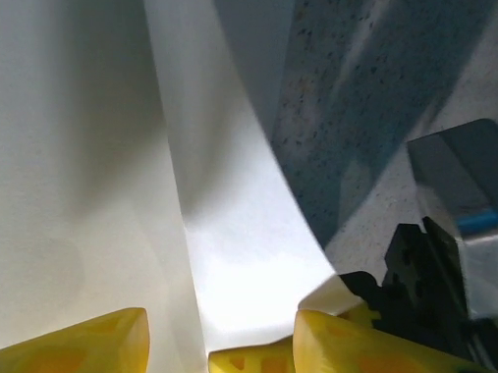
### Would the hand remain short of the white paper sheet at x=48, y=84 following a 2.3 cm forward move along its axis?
No

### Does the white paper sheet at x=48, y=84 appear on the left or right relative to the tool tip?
Left

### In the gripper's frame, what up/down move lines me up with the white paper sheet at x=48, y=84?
Up: 5.7 cm

